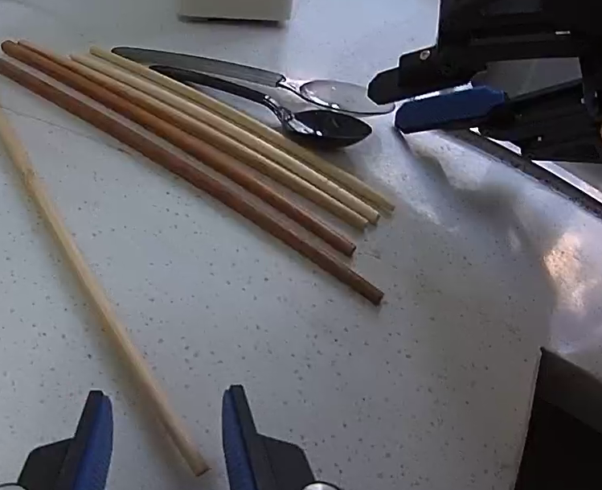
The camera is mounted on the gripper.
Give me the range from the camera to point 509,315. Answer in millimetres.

Estimated at 183 mm.

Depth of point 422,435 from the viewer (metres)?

That's 0.143 m.

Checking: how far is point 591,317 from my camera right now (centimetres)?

It's roughly 19.2 cm from the lens.

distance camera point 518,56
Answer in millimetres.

Somewhere near 182 mm.

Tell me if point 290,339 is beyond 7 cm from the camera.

Yes

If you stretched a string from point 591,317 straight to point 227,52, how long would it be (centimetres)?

24.1 cm

